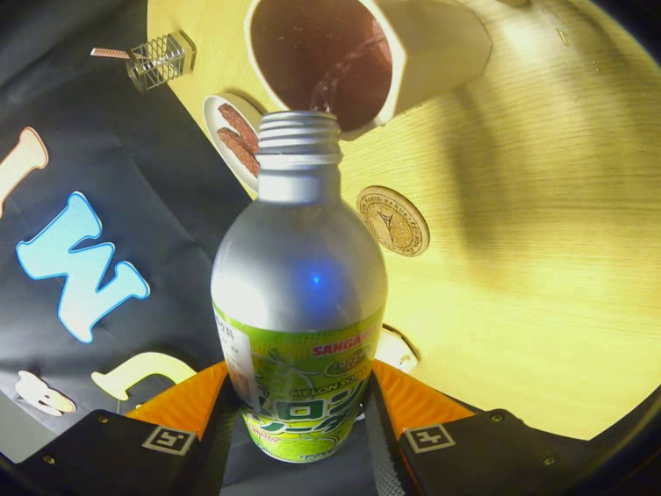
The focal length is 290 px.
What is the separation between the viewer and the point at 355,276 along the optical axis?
8.6 centimetres

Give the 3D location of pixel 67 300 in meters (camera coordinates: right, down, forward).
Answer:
(-0.669, 0.157, 0.494)

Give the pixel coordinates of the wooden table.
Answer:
(566, 255)

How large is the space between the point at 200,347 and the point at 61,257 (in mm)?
461

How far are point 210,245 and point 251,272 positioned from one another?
24.69 inches

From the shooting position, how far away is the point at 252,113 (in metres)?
0.321

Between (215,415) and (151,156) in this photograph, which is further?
(151,156)

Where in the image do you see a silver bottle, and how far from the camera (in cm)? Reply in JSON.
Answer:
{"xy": [298, 273], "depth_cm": 7.9}

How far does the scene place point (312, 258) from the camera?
0.081 meters

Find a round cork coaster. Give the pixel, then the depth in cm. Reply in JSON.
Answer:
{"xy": [393, 221], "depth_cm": 31.6}

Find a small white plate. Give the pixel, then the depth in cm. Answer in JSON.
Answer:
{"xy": [212, 115], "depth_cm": 42.7}

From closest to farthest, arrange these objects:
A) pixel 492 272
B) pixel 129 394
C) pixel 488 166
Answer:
pixel 488 166 → pixel 492 272 → pixel 129 394

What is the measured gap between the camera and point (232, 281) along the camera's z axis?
0.271 ft

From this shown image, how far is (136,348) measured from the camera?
1.885 ft

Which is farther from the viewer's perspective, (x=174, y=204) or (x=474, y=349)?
(x=174, y=204)

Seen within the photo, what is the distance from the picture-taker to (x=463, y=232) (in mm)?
257

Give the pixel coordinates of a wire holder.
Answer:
(158,61)

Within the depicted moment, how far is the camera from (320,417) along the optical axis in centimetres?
10.2

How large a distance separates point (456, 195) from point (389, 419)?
21.2 centimetres

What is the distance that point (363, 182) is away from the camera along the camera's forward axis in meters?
0.310

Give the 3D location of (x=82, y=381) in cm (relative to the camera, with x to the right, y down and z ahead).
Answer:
(-69.7, 44.8, 50.2)

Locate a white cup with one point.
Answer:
(434, 45)

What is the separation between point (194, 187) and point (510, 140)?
65.7 cm
